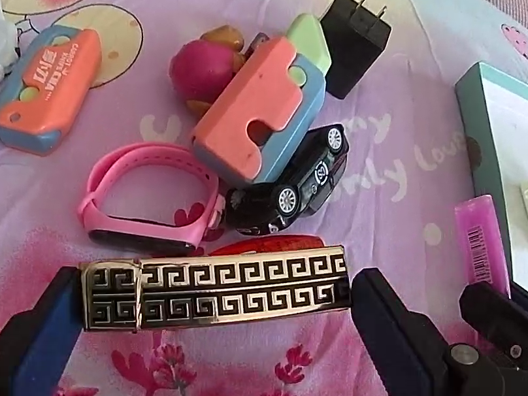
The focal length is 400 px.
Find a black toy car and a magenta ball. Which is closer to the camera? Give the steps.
Black toy car: pixel (263, 208), depth ~ 16.4 cm
Magenta ball: pixel (202, 66), depth ~ 18.5 cm
Depths: 16.4 < 18.5
Closer: black toy car
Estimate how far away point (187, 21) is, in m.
0.23
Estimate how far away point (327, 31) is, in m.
0.21
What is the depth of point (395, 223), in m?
0.21
